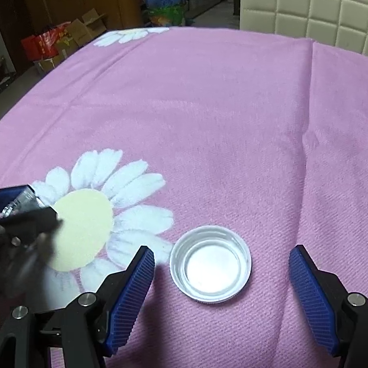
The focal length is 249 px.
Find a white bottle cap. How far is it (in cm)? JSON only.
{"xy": [210, 264], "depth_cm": 12.3}
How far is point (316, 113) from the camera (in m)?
0.198
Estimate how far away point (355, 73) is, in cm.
25.0
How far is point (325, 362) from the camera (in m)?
0.093
